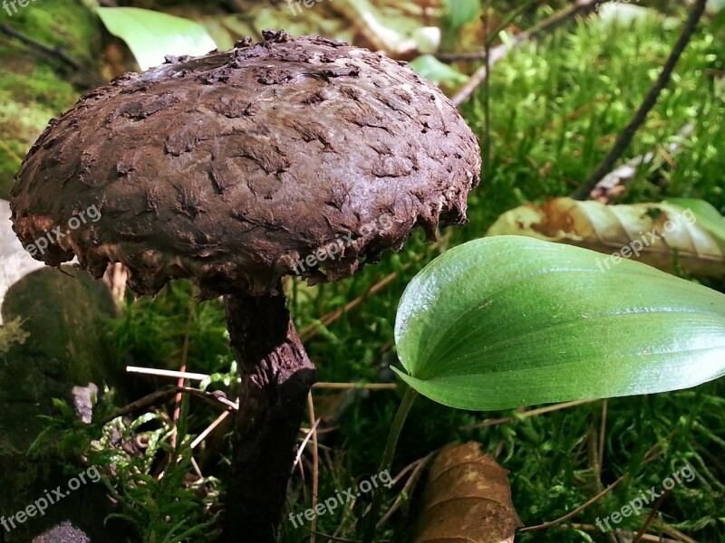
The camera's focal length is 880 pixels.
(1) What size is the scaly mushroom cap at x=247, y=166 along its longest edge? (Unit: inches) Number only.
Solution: 3.3
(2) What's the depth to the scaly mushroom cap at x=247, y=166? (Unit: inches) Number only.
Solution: 6.0
